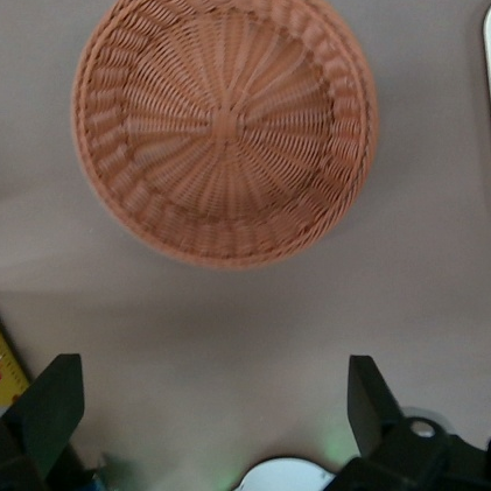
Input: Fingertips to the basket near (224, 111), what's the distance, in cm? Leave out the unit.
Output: 34.6
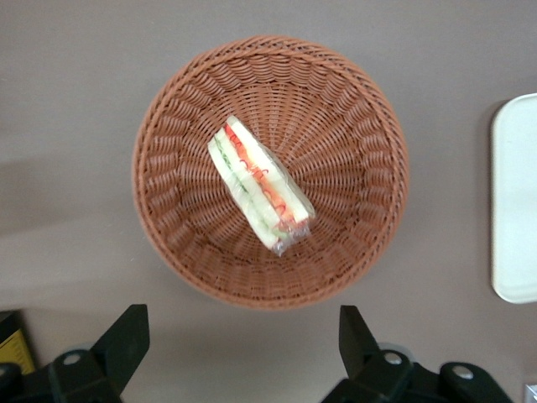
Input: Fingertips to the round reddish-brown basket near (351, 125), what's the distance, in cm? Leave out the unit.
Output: 27.3
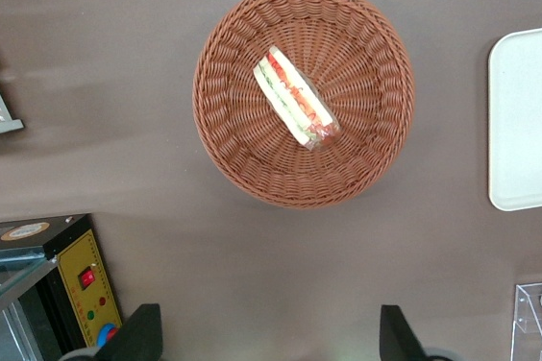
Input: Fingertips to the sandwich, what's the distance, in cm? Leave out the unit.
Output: 32.8
